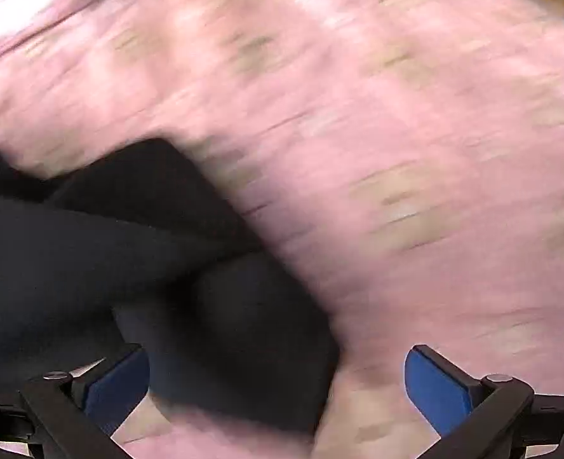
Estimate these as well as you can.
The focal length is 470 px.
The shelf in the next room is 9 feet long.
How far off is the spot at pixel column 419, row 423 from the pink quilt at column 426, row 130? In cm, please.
~17.9 cm
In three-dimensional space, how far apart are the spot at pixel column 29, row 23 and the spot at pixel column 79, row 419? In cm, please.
~48.0 cm
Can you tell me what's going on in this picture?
A gripper with two blue-padded fingers is over a blurry pink fabric with pale yellowish patches, and a rumpled black cloth lies on the left.
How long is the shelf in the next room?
The shelf in the next room is 9 feet long.
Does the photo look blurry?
Yes, much of the photo is blurred.
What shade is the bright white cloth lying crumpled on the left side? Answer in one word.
Black
